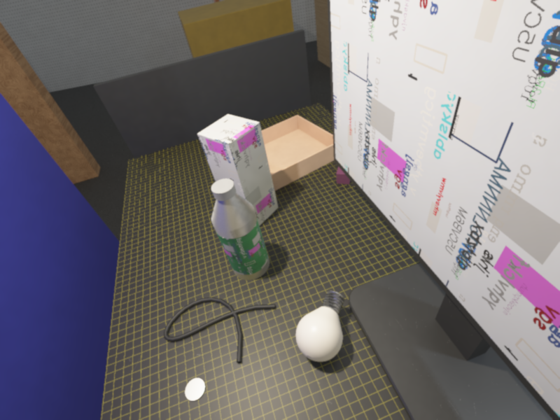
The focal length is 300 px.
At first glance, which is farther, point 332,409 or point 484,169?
point 332,409

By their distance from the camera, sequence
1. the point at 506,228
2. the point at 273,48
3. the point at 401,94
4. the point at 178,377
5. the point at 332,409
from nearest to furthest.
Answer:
the point at 506,228
the point at 401,94
the point at 332,409
the point at 178,377
the point at 273,48

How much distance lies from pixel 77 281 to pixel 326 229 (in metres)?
0.60

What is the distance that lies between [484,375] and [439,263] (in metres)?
0.14

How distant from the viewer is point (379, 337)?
38.3 centimetres

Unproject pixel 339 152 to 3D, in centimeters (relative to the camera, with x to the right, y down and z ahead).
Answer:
(9.7, -9.5, 49.6)

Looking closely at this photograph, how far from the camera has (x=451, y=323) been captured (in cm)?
35.5

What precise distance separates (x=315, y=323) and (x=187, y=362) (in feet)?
0.61

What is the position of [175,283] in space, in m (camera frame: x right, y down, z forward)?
(-0.176, 0.124, 0.506)

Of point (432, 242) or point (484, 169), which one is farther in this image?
point (432, 242)

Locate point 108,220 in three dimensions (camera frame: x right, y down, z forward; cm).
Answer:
(-97.5, 6.2, 171.1)

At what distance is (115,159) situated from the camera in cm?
222.3

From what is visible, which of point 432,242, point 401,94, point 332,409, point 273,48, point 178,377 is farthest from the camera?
point 273,48

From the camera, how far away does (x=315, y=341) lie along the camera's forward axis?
1.149 ft

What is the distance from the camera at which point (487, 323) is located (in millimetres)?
278

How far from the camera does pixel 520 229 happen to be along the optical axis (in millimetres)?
212

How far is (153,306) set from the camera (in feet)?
1.58

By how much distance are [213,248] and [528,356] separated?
447 millimetres

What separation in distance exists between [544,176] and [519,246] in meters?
0.06

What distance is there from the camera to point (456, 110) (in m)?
0.23

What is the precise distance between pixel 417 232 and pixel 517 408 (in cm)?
20.3

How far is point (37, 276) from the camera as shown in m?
0.59
